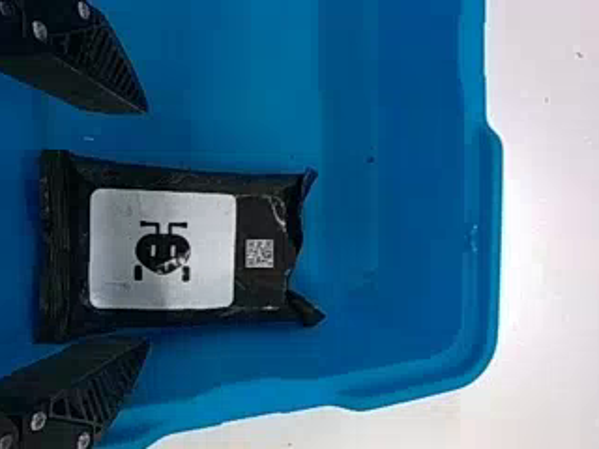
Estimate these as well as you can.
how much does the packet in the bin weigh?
can't tell from a photo
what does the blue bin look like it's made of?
It looks like it's made of plastic.
Pixel x=105, y=122 and pixel x=317, y=111: how much farther off is the second one (inches)?
1.4 in.
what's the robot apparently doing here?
It looks like the gripper is picking up or placing a packet in a blue bin.
What's the depth of the black packet located at x=180, y=246 in this frame (inches)?
7.4 in.
